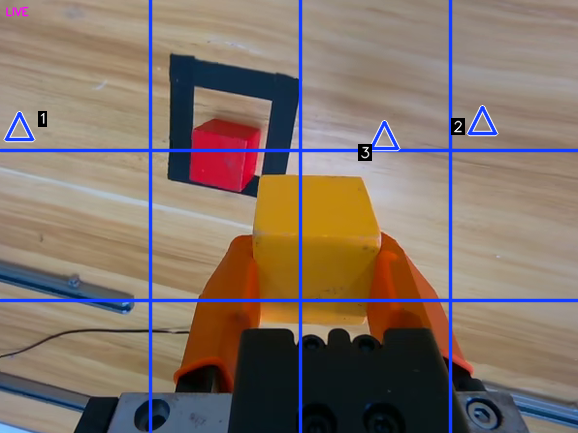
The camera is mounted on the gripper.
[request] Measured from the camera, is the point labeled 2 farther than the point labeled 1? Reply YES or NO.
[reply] NO
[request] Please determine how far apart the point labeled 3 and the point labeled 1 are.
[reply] It comes to 31.6 cm.
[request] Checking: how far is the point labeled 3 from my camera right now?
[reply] That's 28.6 cm.
